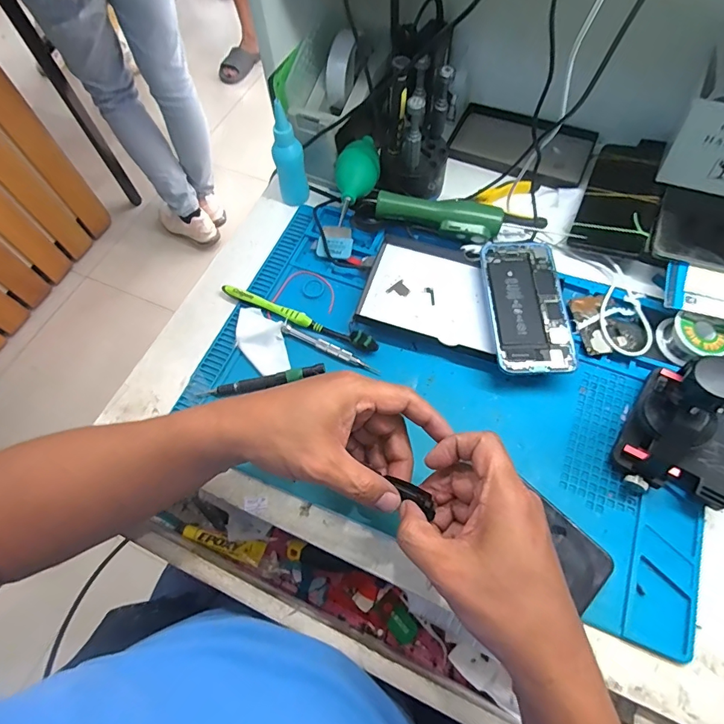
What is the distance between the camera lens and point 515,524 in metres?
0.26

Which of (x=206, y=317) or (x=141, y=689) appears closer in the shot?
(x=141, y=689)

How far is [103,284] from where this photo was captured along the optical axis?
1452mm

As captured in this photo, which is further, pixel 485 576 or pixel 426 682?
pixel 426 682

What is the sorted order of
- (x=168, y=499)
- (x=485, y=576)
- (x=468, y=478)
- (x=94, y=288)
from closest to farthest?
(x=485, y=576) < (x=468, y=478) < (x=168, y=499) < (x=94, y=288)

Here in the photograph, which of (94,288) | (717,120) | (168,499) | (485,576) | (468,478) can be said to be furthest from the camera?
(94,288)

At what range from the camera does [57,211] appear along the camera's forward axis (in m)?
1.38

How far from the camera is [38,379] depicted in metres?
1.35

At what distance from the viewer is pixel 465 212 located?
475 millimetres

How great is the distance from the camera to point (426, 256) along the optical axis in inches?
19.20

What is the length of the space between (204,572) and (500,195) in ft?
1.68

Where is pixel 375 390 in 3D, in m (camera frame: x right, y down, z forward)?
(0.010, 0.020, 0.315)

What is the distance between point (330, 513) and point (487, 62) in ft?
1.84

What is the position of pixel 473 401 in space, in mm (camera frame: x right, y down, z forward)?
(109, 39, 432)

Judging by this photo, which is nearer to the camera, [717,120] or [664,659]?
[664,659]

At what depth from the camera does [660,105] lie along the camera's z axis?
1.738 ft

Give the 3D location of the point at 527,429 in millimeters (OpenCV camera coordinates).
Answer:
(156, 63, 415)

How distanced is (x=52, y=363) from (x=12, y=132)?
64.9 cm

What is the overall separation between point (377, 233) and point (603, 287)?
0.25m

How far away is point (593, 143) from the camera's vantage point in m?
0.57

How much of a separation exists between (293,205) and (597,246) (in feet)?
1.17

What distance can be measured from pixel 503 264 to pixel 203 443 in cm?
34.0

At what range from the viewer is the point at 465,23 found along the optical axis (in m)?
0.52
